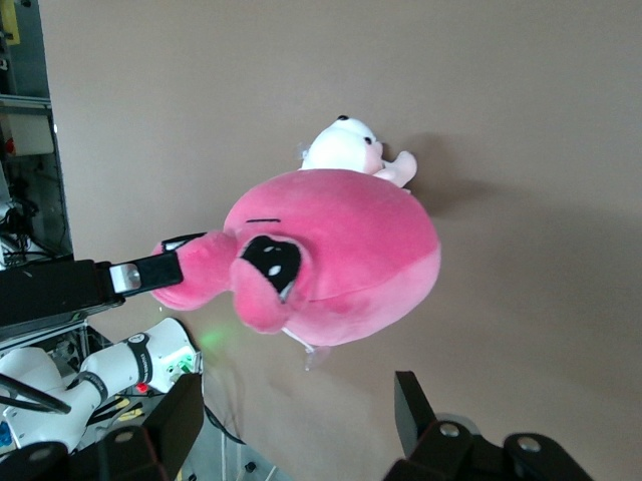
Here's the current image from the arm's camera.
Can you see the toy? yep
